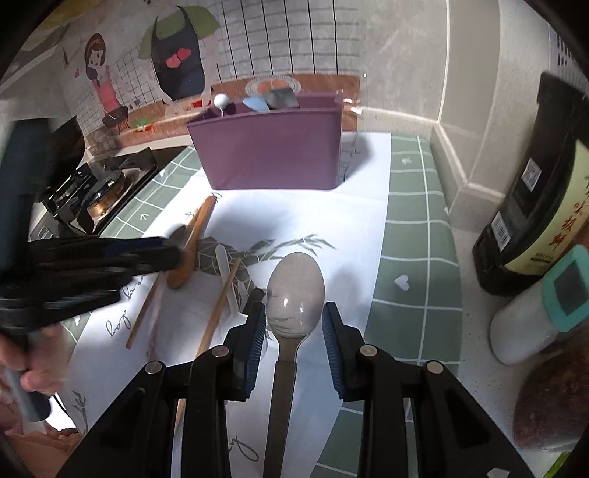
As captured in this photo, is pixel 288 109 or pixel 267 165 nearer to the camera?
pixel 288 109

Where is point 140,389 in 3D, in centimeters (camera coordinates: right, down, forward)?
(-5.0, 4.6, 5.1)

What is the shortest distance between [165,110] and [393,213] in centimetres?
60.2

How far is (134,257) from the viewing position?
120 millimetres

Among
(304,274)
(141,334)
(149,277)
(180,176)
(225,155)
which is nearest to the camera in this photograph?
(304,274)

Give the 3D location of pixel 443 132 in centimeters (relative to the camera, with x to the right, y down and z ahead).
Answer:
(23.7, -18.6, 26.5)

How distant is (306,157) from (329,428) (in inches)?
10.13

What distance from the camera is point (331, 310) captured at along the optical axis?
0.11 metres

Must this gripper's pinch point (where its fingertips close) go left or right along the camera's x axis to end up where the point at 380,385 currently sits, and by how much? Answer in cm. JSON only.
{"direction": "right", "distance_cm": 2.7}

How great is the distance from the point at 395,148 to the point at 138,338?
0.42m

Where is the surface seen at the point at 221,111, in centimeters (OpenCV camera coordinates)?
(-10.2, -19.3, 26.3)

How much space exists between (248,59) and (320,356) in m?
0.48

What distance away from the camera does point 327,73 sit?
30.0 cm

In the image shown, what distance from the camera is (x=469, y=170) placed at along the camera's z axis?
0.594 ft

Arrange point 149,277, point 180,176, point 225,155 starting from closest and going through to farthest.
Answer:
point 149,277
point 225,155
point 180,176

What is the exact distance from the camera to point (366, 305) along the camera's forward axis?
0.588 ft

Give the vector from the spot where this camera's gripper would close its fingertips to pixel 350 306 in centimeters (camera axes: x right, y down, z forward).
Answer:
(4.6, 1.1, 5.2)

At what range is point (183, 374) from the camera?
67mm

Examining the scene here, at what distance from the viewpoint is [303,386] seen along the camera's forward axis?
144 mm

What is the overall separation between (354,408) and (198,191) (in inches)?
12.77

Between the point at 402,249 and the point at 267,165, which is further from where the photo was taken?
the point at 267,165

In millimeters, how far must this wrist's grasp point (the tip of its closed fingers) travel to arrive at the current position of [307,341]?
51

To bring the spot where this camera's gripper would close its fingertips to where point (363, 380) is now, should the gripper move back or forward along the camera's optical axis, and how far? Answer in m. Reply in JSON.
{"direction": "back", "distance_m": 0.062}

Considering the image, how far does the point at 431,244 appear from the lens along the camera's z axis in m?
0.19

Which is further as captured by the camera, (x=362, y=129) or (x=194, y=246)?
(x=362, y=129)

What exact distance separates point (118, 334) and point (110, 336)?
1.4 centimetres

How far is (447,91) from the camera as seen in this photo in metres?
0.23
